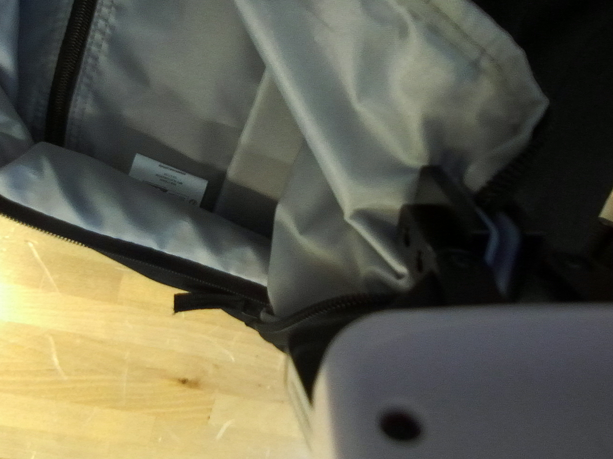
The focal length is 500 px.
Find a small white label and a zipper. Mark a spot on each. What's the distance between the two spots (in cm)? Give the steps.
Small white label: at (169, 179), depth ≈ 29.2 cm
Zipper: at (62, 68), depth ≈ 27.1 cm
Difference in the image plane ≈ 8.1 cm
Depth difference = 29.2 - 27.1 = 2.1 cm
Total distance = √(difference in the image plane² + depth difference²) = √(8.1² + 2.1²) = 8.4 cm
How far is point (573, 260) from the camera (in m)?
0.115
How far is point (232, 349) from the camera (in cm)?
37.2
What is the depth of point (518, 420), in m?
0.064
